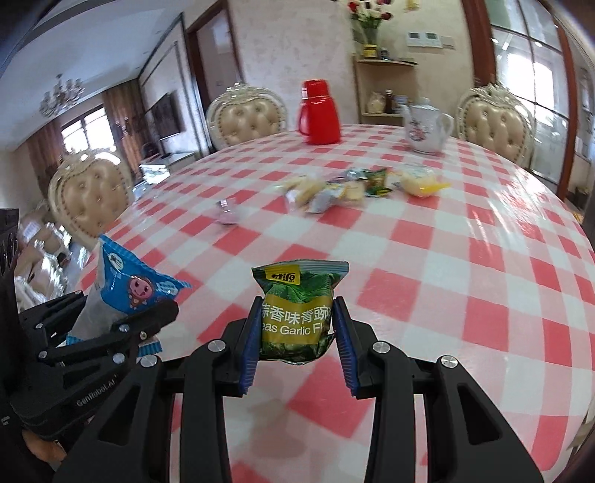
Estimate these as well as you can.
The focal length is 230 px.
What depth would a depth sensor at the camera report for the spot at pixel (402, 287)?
21.7cm
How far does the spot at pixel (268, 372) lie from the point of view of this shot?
16.7cm
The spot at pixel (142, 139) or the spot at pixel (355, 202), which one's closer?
the spot at pixel (355, 202)
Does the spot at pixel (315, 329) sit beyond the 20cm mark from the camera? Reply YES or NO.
NO
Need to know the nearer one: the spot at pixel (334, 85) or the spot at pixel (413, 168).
the spot at pixel (413, 168)
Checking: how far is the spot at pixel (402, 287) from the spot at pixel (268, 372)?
15.4cm
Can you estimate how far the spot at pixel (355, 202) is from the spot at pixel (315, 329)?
30.2cm
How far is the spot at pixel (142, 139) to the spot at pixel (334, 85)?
470.5cm
